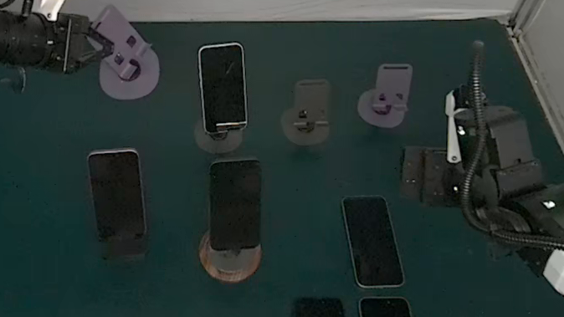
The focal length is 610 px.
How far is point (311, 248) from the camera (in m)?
0.924
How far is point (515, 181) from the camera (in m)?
0.608
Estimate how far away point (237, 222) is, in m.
0.840
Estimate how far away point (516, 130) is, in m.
0.607
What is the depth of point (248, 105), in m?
1.007
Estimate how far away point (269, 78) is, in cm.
99.1
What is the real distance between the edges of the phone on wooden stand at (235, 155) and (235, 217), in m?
0.092
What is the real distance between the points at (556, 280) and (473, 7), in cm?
81.9
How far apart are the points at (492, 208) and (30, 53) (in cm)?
49.6
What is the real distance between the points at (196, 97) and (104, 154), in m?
0.206
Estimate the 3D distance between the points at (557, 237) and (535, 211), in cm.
3.1
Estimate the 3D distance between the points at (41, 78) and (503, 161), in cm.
49.1
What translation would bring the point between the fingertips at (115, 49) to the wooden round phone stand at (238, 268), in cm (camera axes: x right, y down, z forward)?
16.2, 31.7, 14.5
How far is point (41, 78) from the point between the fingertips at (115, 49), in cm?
11.2
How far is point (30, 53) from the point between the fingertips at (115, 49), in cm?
13.0
